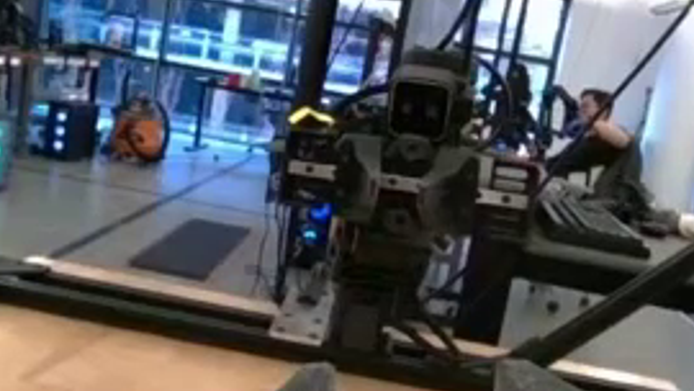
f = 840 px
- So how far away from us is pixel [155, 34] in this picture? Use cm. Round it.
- 542 cm
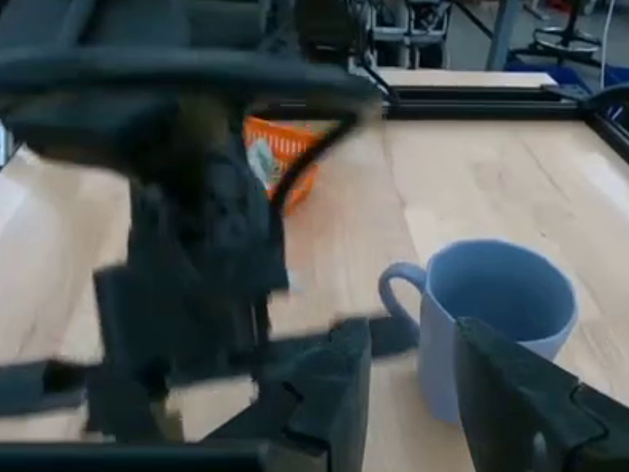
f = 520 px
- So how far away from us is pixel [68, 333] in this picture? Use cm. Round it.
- 39 cm
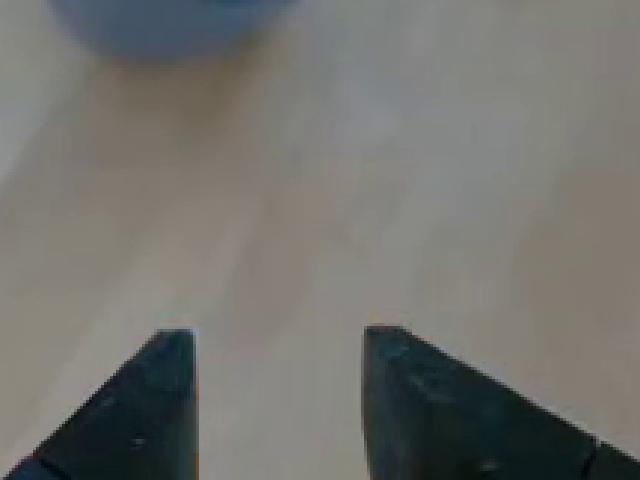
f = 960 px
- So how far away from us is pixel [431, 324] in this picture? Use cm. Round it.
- 25 cm
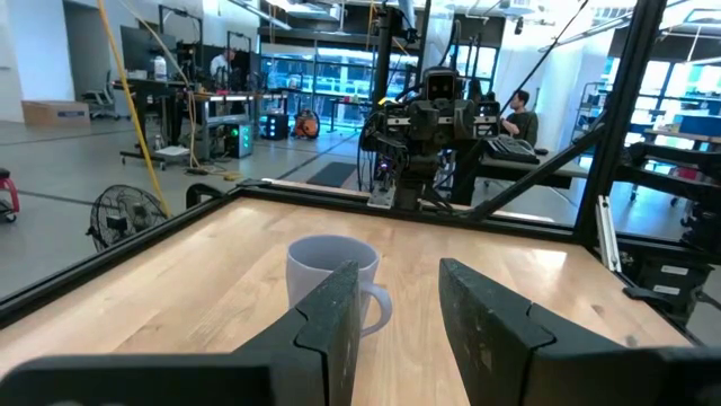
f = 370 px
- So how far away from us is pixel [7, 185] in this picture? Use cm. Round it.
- 258 cm
